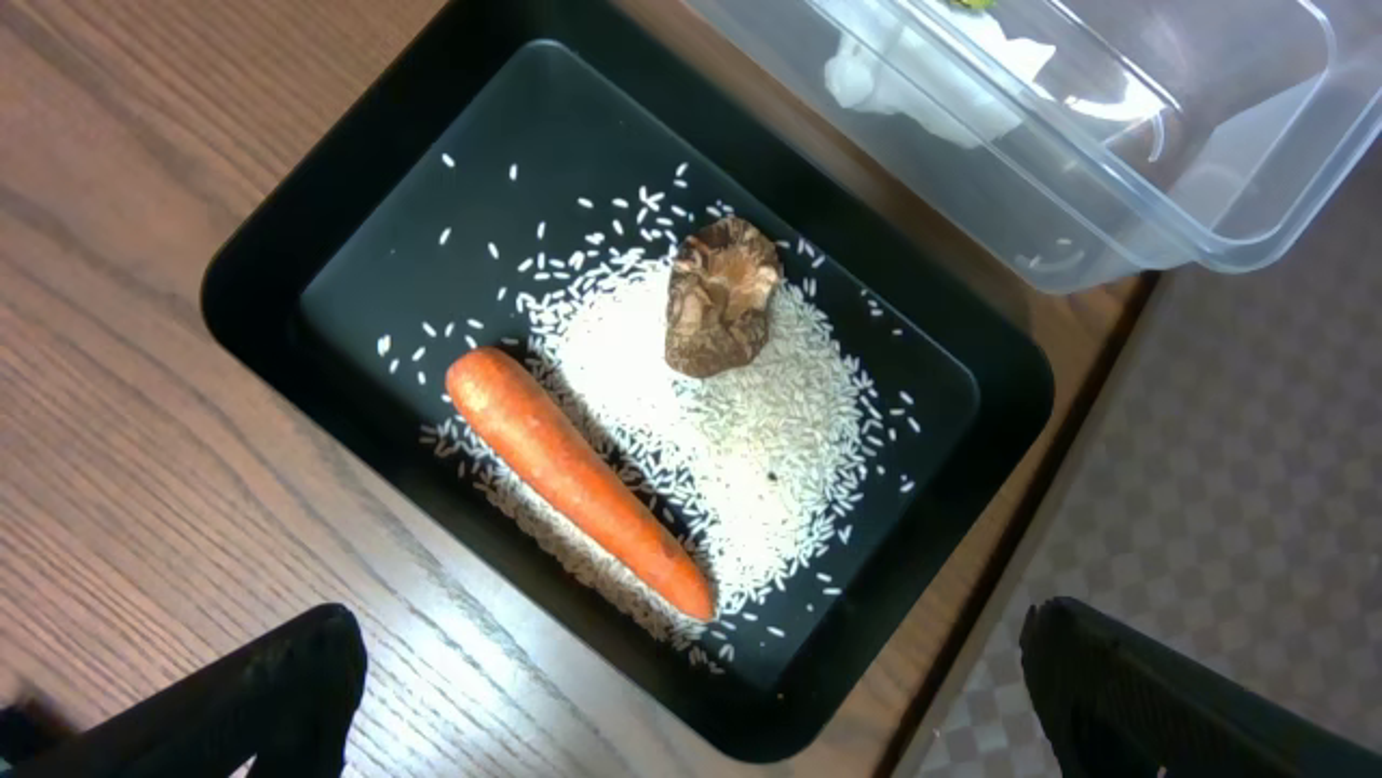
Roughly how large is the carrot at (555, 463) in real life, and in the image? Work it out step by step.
True size ≈ 12.9 cm
Edge pixels: (462, 356), (688, 615)
Apparent size = √((688 − 462)² + (615 − 356)²) = 344 px
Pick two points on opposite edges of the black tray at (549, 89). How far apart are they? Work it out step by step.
True size ≈ 27.2 cm
Edge pixels: (347, 116), (923, 586)
Apparent size = √((923 − 347)² + (586 − 116)²) = 743 px
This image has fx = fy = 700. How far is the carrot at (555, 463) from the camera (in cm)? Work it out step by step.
Depth = focal length × true size / apparent size = 700 × 12.9 / 344 = 26.2 cm
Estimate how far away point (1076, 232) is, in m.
0.249
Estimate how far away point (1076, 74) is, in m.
0.300
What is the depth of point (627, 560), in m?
0.264
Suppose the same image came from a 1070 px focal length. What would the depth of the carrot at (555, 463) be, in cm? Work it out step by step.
Depth = focal length × true size / apparent size = 1070 × 12.9 / 344 = 40.1 cm
